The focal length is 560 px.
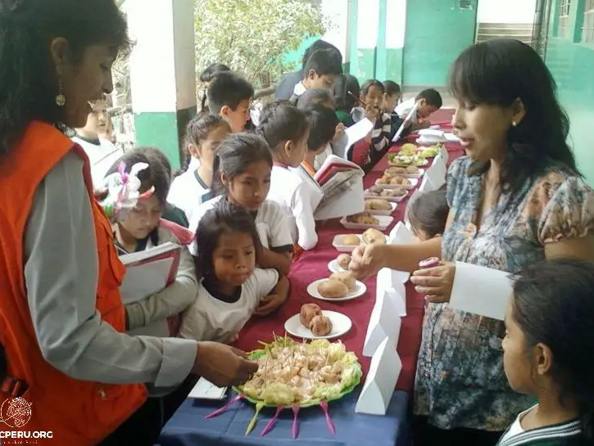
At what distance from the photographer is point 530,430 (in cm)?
92

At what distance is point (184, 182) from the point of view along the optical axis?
2229 mm

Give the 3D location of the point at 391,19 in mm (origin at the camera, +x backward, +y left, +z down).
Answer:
(-10418, -1741, -3771)

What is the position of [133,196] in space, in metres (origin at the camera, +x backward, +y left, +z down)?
(-1.45, 0.42, -0.07)

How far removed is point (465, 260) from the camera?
1197 mm

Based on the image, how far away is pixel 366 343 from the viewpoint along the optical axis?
1.32 metres

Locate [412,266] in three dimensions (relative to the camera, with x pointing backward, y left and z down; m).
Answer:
(-1.41, -0.29, 0.11)

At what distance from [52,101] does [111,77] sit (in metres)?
0.13

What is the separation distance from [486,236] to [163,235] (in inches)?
33.5

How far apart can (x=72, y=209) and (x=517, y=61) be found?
0.85 meters

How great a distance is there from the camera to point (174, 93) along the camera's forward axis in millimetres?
2952

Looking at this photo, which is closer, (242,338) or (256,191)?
(242,338)

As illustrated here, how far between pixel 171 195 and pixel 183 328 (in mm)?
829

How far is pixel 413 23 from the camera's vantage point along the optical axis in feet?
37.6

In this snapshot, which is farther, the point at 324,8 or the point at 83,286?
the point at 324,8

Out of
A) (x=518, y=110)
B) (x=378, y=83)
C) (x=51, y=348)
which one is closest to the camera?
(x=51, y=348)

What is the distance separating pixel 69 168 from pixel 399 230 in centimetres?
130

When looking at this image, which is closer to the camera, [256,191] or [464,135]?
[464,135]

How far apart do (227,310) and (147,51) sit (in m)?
1.89

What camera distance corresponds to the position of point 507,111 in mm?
1115

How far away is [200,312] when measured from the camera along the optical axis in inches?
58.9

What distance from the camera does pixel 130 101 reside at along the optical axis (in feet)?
10.7

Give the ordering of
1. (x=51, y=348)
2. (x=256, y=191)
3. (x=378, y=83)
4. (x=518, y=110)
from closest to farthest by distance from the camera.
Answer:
(x=51, y=348) → (x=518, y=110) → (x=256, y=191) → (x=378, y=83)
